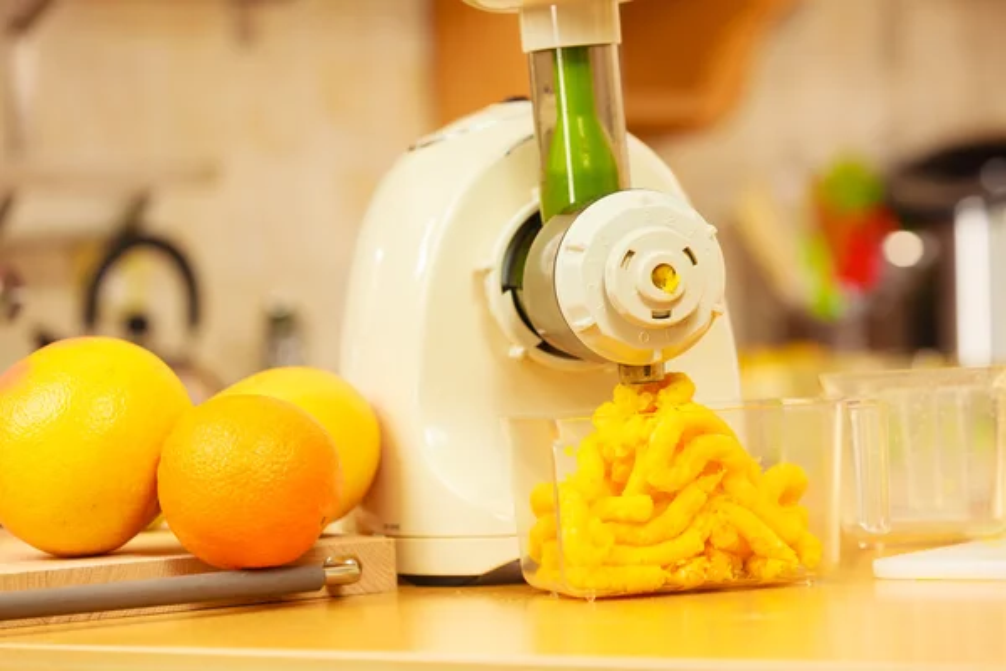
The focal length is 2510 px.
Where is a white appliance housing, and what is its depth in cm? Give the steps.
Position in the image: (468, 339)
Endpoints: (445, 577), (492, 108)
Size in pixels = sqrt((492 - 445)^2 + (577 - 108)^2) = 471 px
Real size: about 23.9 cm
Depth = focal length * real size / size in pixels = 2510 * 23.9 / 471 = 127.4 cm
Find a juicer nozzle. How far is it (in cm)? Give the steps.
Position in the image: (626, 280)
Endpoints: (522, 299), (723, 265)
Size in pixels = sqrt((723 - 522)^2 + (299 - 265)^2) = 204 px
Real size: about 9.2 cm
Depth = focal length * real size / size in pixels = 2510 * 9.2 / 204 = 113.2 cm
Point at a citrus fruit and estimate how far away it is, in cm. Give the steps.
Position in the image: (248, 482)
Endpoints: (158, 482), (337, 482)
Size in pixels = 337 - 158 = 179 px
Real size: about 8.1 cm
Depth = focal length * real size / size in pixels = 2510 * 8.1 / 179 = 113.6 cm
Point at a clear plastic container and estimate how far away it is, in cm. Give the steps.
Position in the image: (668, 554)
Endpoints: (517, 520), (839, 487)
Size in pixels = sqrt((839 - 517)^2 + (520 - 487)^2) = 324 px
Real size: about 14.6 cm
Depth = focal length * real size / size in pixels = 2510 * 14.6 / 324 = 113.1 cm
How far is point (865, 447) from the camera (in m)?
1.189
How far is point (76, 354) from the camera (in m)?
1.208
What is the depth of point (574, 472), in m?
1.126
